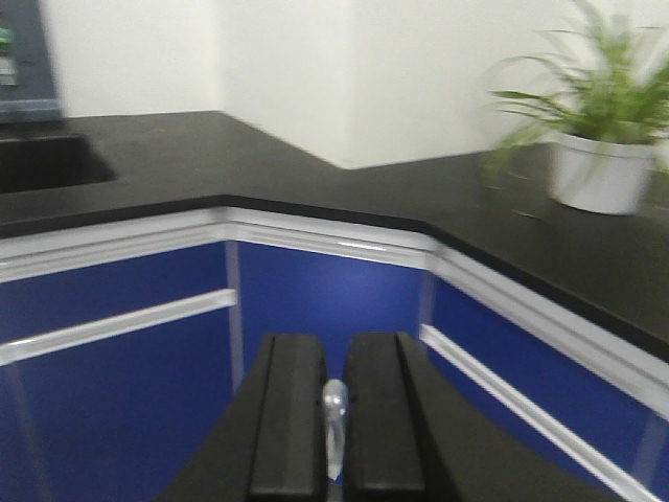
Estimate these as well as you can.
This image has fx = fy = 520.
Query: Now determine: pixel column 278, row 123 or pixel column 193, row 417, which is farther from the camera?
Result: That's pixel column 278, row 123.
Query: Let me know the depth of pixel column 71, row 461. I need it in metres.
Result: Close to 0.939 metres.
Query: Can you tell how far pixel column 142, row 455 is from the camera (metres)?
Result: Its depth is about 1.007 metres.
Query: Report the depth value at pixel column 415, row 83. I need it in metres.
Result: It's 1.127 metres away.
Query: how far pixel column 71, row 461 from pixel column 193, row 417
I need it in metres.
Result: Straight line: 0.221 metres.
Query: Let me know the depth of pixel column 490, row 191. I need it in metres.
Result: It's 0.985 metres away.
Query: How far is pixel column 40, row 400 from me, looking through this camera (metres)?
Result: 0.873 metres, roughly.
